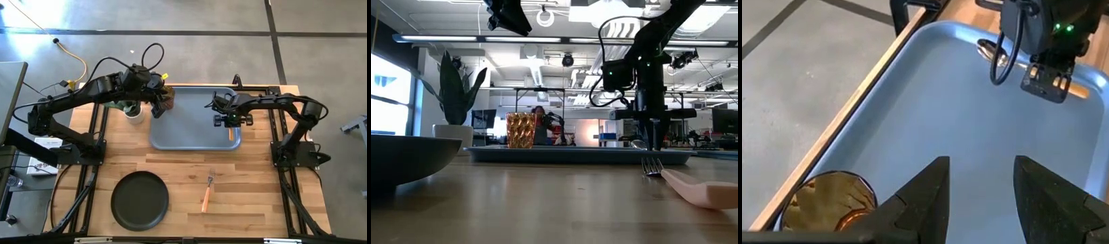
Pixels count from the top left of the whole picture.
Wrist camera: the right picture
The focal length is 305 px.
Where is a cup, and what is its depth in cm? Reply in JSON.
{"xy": [824, 209], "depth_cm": 28.5}
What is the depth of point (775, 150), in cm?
136.6
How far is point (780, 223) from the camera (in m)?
0.351
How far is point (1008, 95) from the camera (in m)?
0.483
